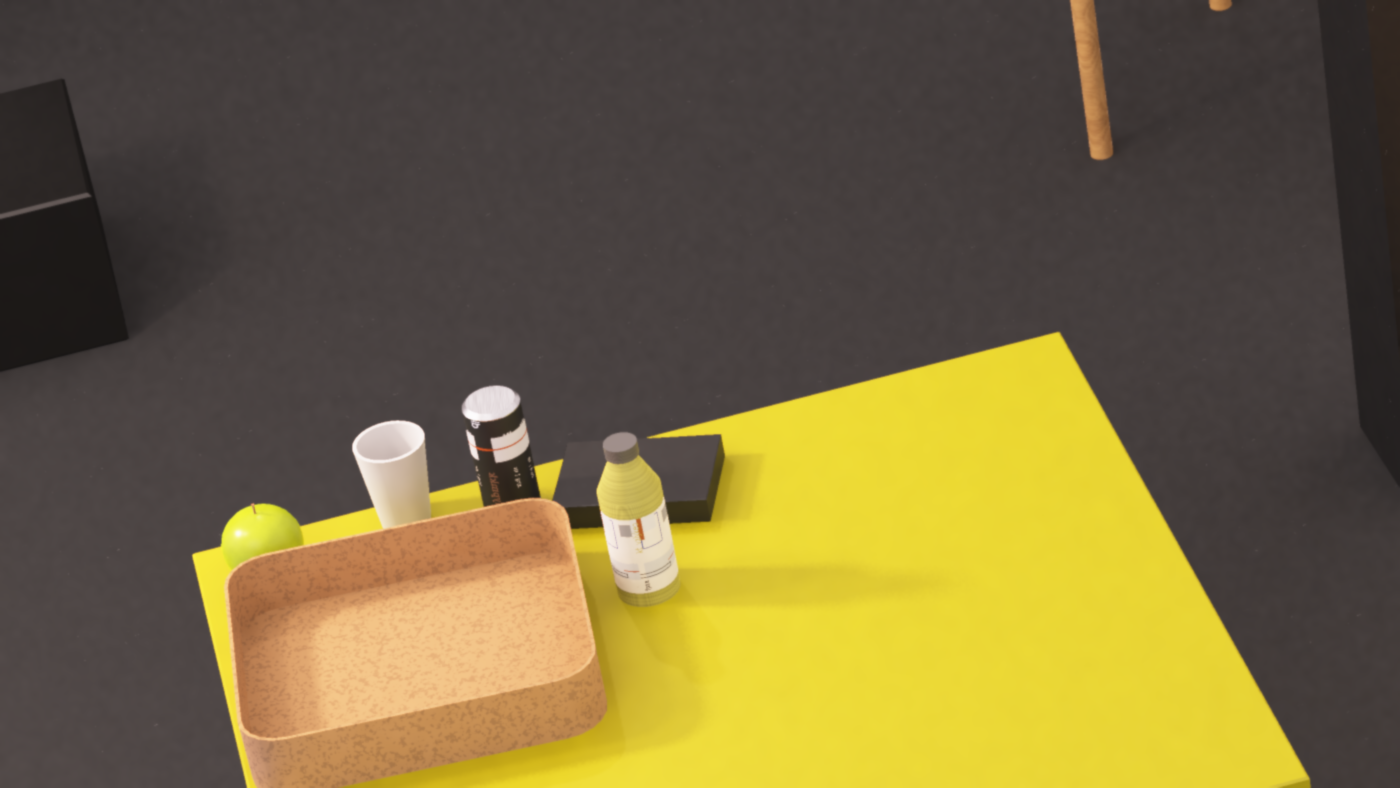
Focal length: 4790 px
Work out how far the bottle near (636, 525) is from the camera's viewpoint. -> 13.7 feet, roughly.
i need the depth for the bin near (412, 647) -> Looks like 13.9 feet.
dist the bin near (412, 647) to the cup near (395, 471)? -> Roughly 0.6 feet.
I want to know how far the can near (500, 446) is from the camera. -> It's about 14.1 feet away.
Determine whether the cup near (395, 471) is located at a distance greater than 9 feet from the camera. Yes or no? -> yes
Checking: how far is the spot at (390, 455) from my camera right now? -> Somewhere near 14.4 feet.
